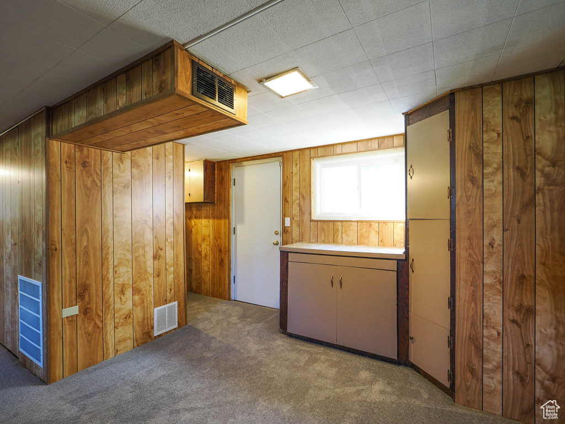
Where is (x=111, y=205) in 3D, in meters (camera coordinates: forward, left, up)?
(2.66, 1.62, 0.06)

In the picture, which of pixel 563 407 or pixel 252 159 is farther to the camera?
pixel 252 159

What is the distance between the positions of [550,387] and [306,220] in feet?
8.62

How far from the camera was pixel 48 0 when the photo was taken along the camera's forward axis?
3.70ft

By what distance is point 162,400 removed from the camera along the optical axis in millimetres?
2016

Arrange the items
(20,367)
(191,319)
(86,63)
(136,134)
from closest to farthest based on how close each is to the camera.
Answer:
(86,63) < (136,134) < (20,367) < (191,319)

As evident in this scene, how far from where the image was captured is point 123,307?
2.75 meters

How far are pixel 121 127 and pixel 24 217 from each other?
5.13 ft

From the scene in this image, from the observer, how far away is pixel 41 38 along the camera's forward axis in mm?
1370

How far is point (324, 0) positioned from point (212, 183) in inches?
143

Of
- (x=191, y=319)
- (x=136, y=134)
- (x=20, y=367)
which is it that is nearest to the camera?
(x=136, y=134)

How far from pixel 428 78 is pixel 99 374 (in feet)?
11.2

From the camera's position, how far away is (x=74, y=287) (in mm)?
2379

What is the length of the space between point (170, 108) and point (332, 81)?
1057mm

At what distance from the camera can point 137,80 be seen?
5.21 ft

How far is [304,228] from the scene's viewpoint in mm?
3779

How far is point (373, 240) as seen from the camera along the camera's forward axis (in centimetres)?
325

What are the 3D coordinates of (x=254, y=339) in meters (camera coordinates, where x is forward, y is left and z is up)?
(3.02, 0.30, -1.38)

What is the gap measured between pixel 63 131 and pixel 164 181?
3.79 ft

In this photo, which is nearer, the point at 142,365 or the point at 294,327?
the point at 142,365

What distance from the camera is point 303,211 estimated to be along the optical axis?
149 inches

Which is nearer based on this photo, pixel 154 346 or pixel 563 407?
pixel 563 407

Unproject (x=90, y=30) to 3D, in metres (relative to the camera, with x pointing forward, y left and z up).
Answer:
(1.32, 0.90, 0.85)
